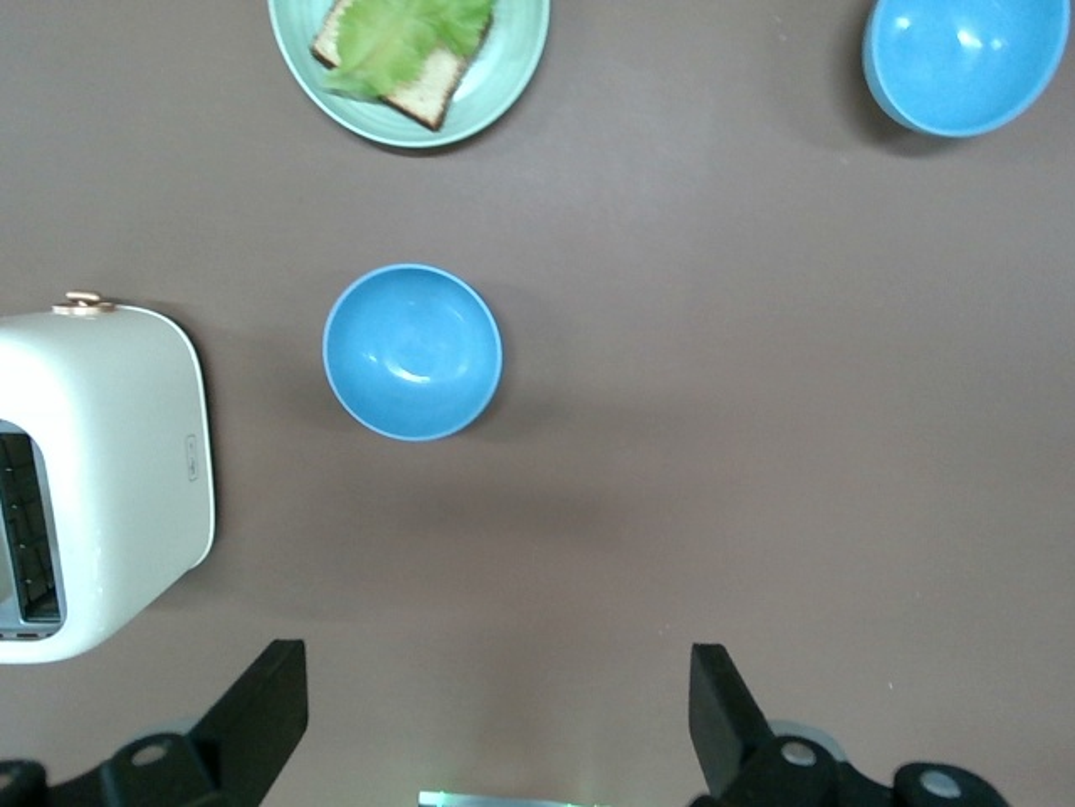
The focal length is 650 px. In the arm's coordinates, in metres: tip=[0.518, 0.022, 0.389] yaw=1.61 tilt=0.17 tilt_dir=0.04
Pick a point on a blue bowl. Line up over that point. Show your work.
Blue bowl: at (412, 352)
Spot straight below the gripper: (529, 361)
Error right in the picture: about -0.096 m
Error up in the picture: about 0.013 m
Picture right, in the arm's axes = (cos(yaw), sin(yaw)) = (cos(1.61), sin(1.61)) = (-0.039, 0.999)
Picture up, in the arm's axes = (-sin(yaw), cos(yaw)) = (-0.999, -0.039)
Move = error right * picture right + error up * picture up = -0.096 * (-0.039, 0.999) + 0.013 * (-0.999, -0.039) = (-0.009, -0.096) m
Goal = tip + move = (0.518, 0.022) + (-0.009, -0.096) = (0.509, -0.074) m
Distance to move = sqrt((-0.009)^2 + (-0.096)^2) = 0.096 m
Lined up before the move (within 0.02 m)? 0.096 >= 0.02, so no
